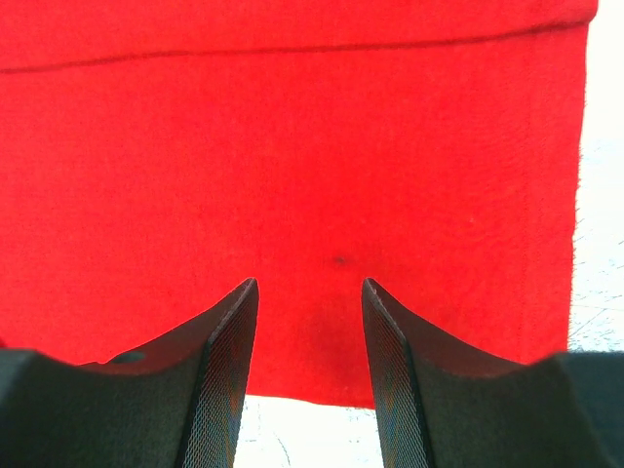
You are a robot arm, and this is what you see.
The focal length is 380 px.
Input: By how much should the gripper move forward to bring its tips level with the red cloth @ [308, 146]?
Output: 8.4 cm forward.
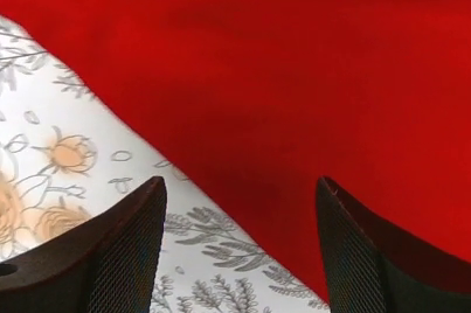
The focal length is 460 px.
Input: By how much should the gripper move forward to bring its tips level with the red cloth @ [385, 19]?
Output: 4.4 cm forward.
